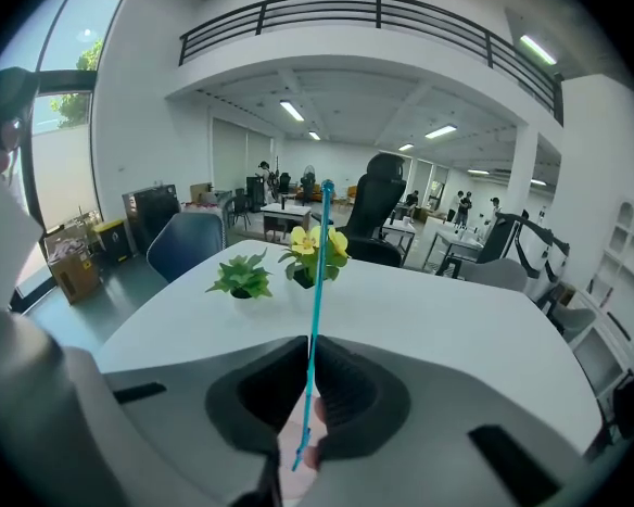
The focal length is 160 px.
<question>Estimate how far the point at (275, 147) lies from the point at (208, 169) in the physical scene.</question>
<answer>2.8 m</answer>
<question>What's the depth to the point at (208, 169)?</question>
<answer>3.0 m</answer>
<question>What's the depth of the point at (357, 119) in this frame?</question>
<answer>3.4 m</answer>
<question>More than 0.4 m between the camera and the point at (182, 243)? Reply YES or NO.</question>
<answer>YES</answer>
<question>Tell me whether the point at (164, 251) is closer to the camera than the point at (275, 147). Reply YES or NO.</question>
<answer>YES</answer>
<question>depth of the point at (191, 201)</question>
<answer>2.7 m</answer>
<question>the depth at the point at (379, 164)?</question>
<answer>0.9 m</answer>
